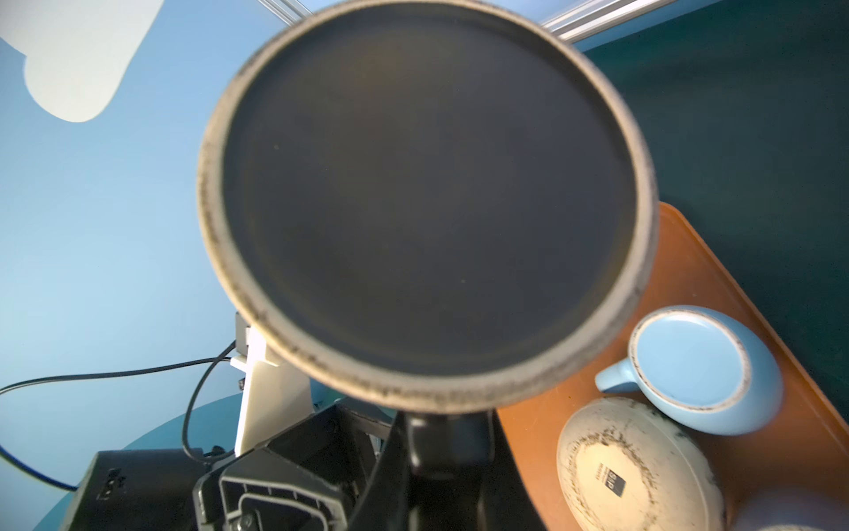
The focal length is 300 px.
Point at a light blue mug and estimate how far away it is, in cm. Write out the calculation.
Pixel: (700, 363)
Opposite edges: (676, 421), (719, 312)
Size in pixels = √((719 - 676)² + (421 - 312)²) = 117 px
True size ≈ 7.0 cm
Depth = focal length · true size / size in pixels = 300 · 7.0 / 117 = 17.9 cm
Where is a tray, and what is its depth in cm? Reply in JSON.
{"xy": [756, 469], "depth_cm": 21.4}
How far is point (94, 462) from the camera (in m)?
0.169
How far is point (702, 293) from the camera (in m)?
0.265
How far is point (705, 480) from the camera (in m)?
0.190
